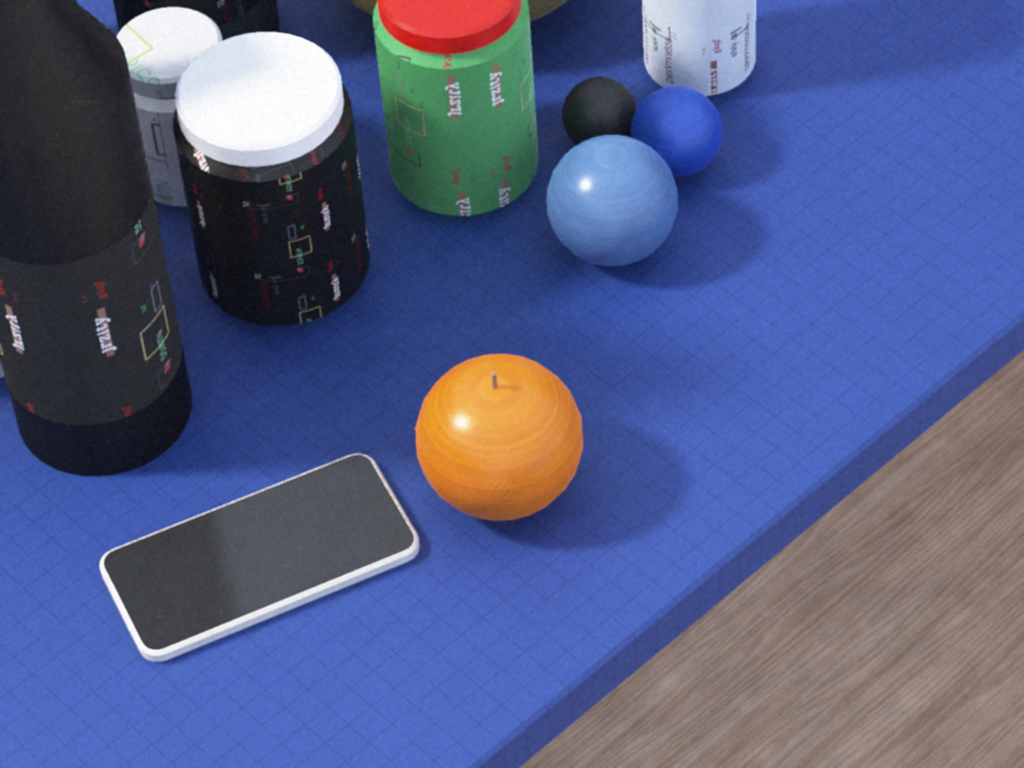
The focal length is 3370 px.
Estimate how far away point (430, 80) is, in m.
1.675
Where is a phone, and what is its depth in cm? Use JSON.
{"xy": [258, 557], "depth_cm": 160.8}
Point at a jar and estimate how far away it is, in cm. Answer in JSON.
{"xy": [271, 178], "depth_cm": 162.5}
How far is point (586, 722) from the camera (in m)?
2.624
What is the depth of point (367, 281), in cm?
173.0
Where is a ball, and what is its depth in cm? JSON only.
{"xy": [598, 109], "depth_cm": 175.1}
